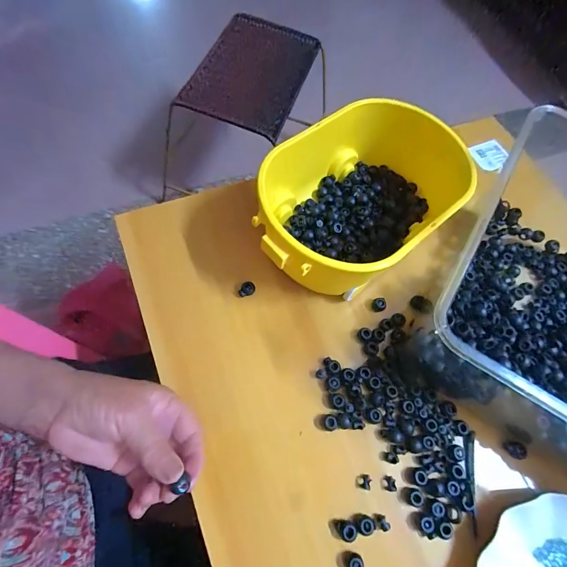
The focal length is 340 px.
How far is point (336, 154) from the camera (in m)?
0.33
